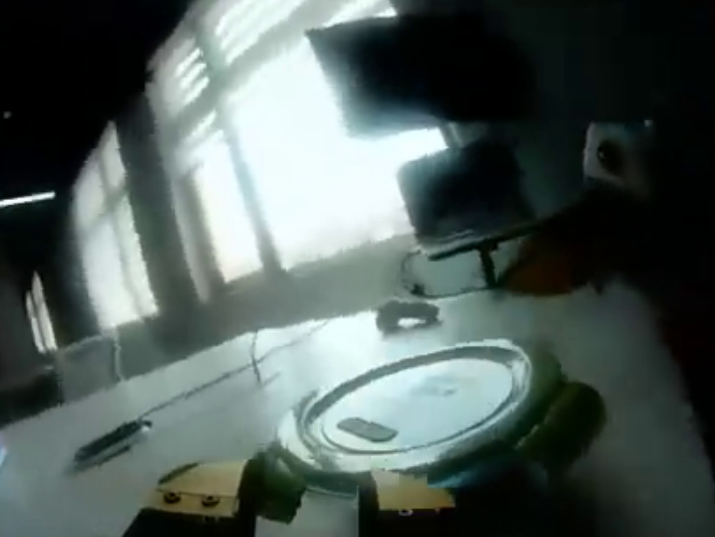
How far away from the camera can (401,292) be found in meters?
1.083

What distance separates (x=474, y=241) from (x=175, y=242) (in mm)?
2159

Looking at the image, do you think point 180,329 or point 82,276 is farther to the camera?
point 82,276

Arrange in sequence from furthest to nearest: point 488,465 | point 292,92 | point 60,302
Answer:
point 60,302
point 292,92
point 488,465

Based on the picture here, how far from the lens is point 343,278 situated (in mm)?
1629

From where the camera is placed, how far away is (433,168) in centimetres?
105.3

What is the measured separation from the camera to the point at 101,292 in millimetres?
3248

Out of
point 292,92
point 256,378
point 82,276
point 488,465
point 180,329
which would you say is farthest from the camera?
point 82,276

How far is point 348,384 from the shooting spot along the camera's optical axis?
0.259 m

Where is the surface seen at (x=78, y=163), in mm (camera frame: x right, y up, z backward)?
(-2961, 1248, -3133)

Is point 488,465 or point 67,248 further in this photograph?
point 67,248

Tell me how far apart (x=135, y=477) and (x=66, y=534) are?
4.43 inches

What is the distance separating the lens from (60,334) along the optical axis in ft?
13.826

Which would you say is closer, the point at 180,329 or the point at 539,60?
the point at 539,60

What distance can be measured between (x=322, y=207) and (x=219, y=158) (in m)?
0.775

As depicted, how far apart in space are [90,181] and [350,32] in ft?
11.296

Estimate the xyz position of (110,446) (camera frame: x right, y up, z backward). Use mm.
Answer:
(-310, -225, -360)

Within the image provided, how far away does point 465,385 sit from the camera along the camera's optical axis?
205mm

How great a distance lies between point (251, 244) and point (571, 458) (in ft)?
6.542

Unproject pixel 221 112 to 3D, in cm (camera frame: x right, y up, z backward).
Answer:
(-75.0, 92.5, -193.4)

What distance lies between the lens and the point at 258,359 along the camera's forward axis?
0.782 metres

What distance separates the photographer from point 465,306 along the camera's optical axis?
2.540 ft

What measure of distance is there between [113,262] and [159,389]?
9.645 ft
